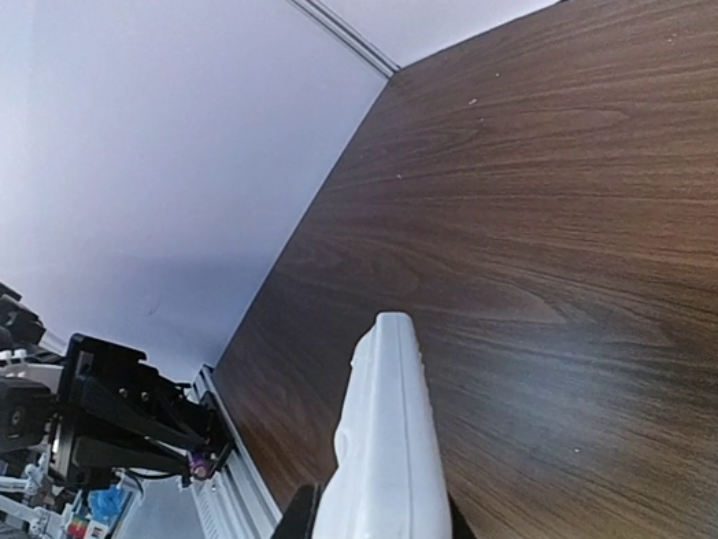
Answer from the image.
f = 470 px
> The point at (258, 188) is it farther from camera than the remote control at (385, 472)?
yep
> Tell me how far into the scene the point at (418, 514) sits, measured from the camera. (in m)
approximately 0.064 meters
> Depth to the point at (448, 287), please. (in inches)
approximately 16.2 inches
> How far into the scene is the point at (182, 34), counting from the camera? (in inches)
approximately 29.9 inches
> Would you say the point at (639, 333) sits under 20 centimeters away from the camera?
nope
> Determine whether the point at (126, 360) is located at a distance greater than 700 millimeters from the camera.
nope
